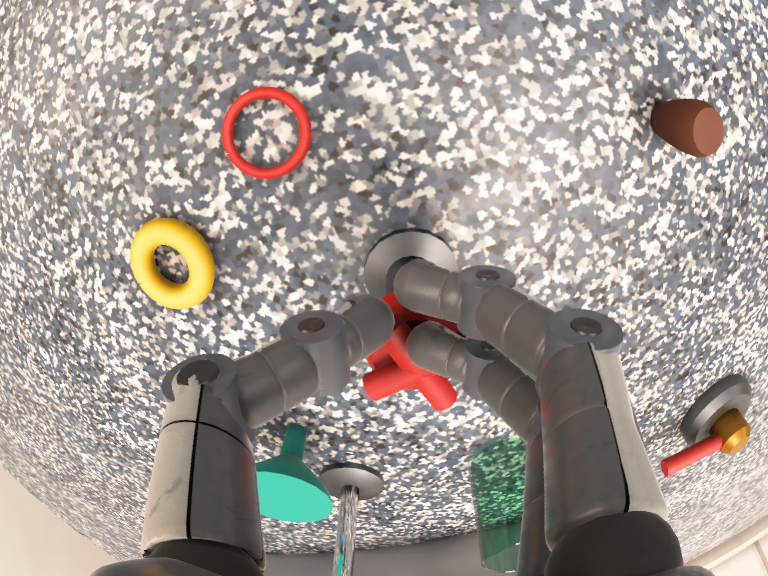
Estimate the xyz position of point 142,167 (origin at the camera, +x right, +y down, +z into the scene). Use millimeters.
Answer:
(-140, -70, 183)

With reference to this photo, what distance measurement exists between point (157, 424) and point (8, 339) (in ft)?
0.661

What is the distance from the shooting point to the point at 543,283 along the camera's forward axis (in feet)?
0.702

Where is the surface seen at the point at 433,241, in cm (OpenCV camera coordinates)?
(2.6, -2.4, 19.6)

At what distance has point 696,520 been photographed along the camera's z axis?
444 mm

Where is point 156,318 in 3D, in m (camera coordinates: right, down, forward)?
(-0.159, 0.021, 0.234)

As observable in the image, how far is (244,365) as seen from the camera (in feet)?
0.284

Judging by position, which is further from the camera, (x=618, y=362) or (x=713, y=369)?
(x=713, y=369)

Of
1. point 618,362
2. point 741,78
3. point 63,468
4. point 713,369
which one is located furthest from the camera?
point 63,468

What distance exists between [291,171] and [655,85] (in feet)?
0.678

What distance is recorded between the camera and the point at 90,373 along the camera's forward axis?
0.268 meters

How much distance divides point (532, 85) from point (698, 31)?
123 mm

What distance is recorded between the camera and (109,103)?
0.163 meters

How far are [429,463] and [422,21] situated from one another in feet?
1.033

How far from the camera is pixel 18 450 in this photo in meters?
0.387

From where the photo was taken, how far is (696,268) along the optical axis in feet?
0.671

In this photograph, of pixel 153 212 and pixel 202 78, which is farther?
pixel 153 212

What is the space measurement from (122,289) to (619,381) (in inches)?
11.02

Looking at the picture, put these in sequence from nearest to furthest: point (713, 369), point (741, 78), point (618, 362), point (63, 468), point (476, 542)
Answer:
point (618, 362) → point (741, 78) → point (713, 369) → point (476, 542) → point (63, 468)

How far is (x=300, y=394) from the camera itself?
0.306 feet

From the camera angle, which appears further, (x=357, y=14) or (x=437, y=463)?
(x=437, y=463)

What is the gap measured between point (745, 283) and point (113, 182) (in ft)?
1.510

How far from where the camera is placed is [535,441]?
80 millimetres
